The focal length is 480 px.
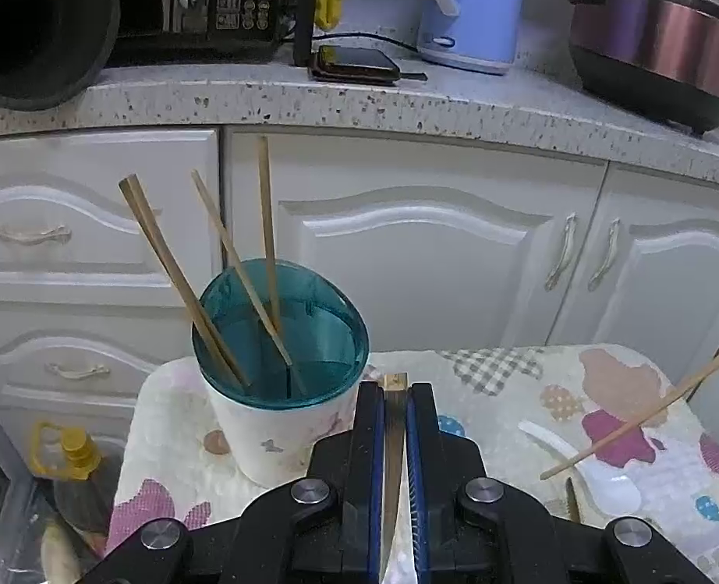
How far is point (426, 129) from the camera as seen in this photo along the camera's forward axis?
44.4cm

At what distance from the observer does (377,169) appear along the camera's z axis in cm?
48.4

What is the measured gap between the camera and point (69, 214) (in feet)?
1.463

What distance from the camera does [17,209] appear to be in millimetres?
430

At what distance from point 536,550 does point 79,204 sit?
51.5cm

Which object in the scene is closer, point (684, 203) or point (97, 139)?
point (97, 139)

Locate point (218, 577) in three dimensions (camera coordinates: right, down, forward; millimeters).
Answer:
(-23, 46, 66)

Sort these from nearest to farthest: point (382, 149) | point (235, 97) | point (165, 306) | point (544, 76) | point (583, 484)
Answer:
point (583, 484) → point (235, 97) → point (382, 149) → point (165, 306) → point (544, 76)

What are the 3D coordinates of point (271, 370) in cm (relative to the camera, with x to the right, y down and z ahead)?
(-6.8, 6.1, 36.4)

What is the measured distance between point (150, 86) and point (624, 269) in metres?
0.624

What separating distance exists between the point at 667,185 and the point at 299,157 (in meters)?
0.470

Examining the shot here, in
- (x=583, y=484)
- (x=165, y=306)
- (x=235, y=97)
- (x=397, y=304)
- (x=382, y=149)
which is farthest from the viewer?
(x=397, y=304)

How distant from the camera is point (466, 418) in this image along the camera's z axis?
433 millimetres

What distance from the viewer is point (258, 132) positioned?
17.60 inches

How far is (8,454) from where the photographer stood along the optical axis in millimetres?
680

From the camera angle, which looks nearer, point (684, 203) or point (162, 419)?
point (162, 419)

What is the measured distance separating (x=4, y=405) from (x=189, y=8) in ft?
2.135

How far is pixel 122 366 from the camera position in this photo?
583mm

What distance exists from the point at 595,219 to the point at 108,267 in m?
0.585

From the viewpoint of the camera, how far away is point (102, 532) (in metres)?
0.553

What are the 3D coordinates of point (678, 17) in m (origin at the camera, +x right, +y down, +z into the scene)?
(0.429, -0.375, 0.468)

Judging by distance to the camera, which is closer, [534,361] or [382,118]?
[382,118]

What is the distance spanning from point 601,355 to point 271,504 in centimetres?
53.9
